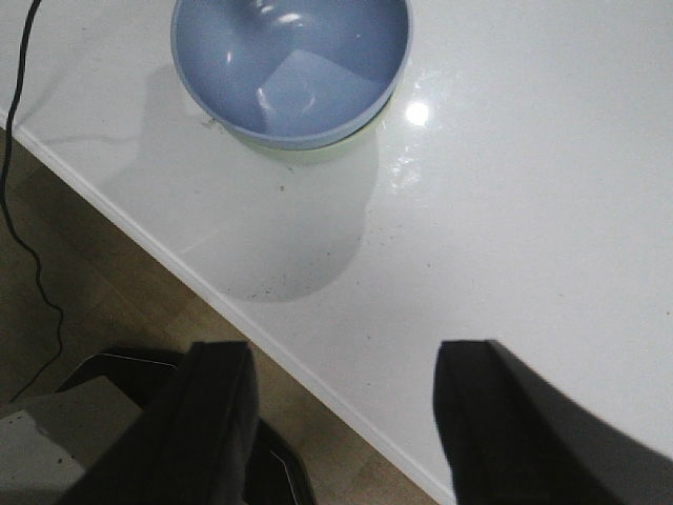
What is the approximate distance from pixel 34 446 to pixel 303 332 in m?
0.47

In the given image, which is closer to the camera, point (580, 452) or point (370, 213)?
point (580, 452)

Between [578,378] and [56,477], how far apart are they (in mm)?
574

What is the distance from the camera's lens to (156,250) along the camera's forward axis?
0.36 metres

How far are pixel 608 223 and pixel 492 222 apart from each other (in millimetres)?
80

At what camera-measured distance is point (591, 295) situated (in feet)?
1.14

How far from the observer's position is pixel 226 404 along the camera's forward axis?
88 millimetres

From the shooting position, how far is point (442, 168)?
1.234 ft

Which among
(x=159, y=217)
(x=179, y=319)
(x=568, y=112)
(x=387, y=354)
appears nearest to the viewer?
(x=387, y=354)

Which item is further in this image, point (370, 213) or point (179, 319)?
point (179, 319)

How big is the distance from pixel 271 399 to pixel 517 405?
1012 mm

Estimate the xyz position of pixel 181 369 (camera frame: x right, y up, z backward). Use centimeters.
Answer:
(-2.8, -2.4, -9.7)

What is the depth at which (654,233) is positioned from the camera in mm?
363

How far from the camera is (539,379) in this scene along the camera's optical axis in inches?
3.59

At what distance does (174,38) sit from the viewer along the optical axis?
0.997 feet

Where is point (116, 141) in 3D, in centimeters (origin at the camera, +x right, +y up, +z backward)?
(-15.8, 7.2, -37.9)

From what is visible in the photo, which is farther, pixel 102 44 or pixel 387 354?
pixel 102 44

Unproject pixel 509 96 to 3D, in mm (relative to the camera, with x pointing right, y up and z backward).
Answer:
(134, 109, -396)

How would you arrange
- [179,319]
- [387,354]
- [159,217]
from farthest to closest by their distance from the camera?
[179,319] → [159,217] → [387,354]

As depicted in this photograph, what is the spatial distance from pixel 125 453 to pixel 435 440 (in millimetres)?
274

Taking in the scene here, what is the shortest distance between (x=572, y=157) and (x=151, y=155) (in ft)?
1.00

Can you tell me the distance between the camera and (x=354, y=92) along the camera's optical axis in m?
0.38

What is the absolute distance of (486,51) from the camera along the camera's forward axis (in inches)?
16.08
